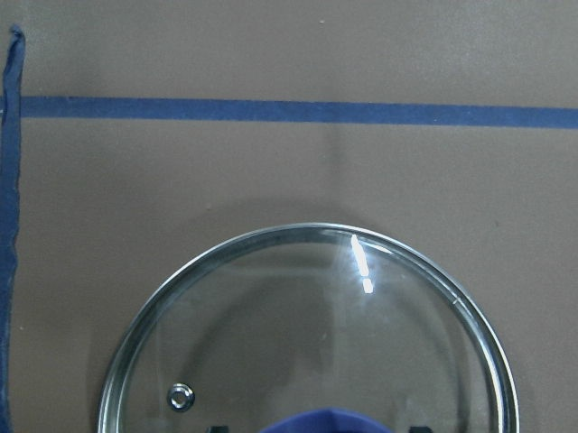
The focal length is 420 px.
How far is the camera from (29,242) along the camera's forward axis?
19.2 centimetres

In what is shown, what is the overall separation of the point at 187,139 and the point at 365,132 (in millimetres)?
83

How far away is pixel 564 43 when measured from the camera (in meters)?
0.201

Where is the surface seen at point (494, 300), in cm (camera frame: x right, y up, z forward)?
(9.7, -3.9, 19.7)

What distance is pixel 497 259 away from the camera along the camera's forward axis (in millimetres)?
198

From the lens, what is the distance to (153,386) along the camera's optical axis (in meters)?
0.190

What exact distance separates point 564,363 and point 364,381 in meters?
0.096

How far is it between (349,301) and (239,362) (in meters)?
0.057

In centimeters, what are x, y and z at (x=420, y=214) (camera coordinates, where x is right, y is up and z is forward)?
(6.2, 0.2, 19.7)

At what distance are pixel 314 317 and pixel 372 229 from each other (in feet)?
0.161

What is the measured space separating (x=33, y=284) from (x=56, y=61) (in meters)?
0.104

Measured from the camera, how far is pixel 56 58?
0.637ft

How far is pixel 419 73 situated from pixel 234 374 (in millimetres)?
165

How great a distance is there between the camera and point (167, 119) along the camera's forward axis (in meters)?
0.195

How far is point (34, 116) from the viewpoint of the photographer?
193 mm

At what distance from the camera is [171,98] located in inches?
7.69

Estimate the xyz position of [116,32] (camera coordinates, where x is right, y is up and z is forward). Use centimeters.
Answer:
(-8.0, 8.7, 19.5)

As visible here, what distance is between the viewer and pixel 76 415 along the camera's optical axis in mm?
190
